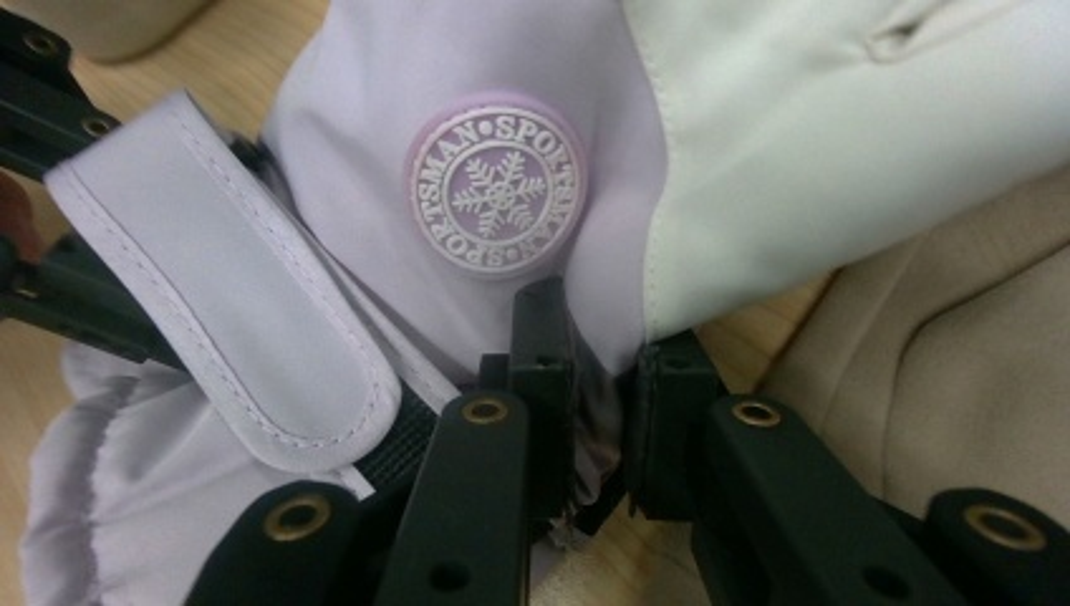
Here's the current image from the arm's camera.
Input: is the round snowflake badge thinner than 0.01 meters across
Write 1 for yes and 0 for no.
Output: 0
